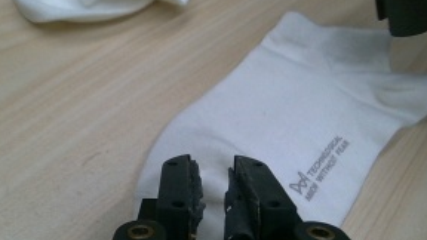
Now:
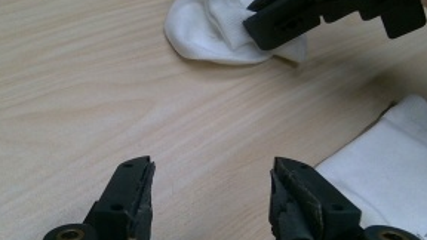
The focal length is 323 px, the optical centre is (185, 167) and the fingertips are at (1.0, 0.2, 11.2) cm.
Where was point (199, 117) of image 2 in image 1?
[50, 92]
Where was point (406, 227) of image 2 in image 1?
[289, 169]
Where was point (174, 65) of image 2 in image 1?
[21, 32]
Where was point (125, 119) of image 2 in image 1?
out of view
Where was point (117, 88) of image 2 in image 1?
out of view
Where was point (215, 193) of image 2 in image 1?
[65, 184]
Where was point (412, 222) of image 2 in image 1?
[293, 161]
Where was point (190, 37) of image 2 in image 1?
out of view
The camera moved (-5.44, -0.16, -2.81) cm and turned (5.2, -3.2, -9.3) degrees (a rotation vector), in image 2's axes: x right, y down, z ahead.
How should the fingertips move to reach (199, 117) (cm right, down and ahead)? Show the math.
Same point in image 1: (50, 92)
Lens distortion: small
Without the rotation = (50, 92) rotated by (-5.2, 3.2, 9.3) degrees = (84, 105)
Disparity in x = 84 - 199 = -115 px
Pixels from centre = 84 - 185 = -101 px
Depth = (focal length * move right - pixels from centre * move ahead) / disparity = (323 * (-5.44) - (-101) * (-2.81)) / (-115) = (-1757.12 - 283.81) / (-115) = -2040.93 / (-115) = 17.7 cm
Right of the camera = (x - centre x) * depth / focal length = (199 - 185) * 17.7 / 323 = 0.8 cm
Down from the camera = (y - centre y) * depth / focal length = (117 - 167) * 17.7 / 323 = -2.7 cm
From the fingertips = (right, down, depth) - fingertips = (0.8, -2.7, 17.7) - (1.0, 0.2, 11.2) = (-0.2, -2.9, 6.5) cm
Between the fingers? no
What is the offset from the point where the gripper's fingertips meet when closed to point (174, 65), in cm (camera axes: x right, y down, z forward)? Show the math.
Same point in image 1: (21, 32)
Lens distortion: small
Without the rotation = (21, 32) rotated by (-5.2, 3.2, 9.3) degrees = (68, 46)
Disparity in x = 68 - 174 = -106 px
Pixels from centre = 68 - 185 = -117 px
Depth = (focal length * move right - pixels from centre * move ahead) / disparity = (323 * (-5.44) - (-117) * (-2.81)) / (-106) = (-1757.12 - 328.77) / (-106) = -2085.89 / (-106) = 19.7 cm
Right of the camera = (x - centre x) * depth / focal length = (174 - 185) * 19.7 / 323 = -0.7 cm
Down from the camera = (y - centre y) * depth / focal length = (65 - 167) * 19.7 / 323 = -6.2 cm
From the fingertips = (right, down, depth) - fingertips = (-0.7, -6.2, 19.7) - (1.0, 0.2, 11.2) = (-1.7, -6.4, 8.5) cm
Between the fingers? no
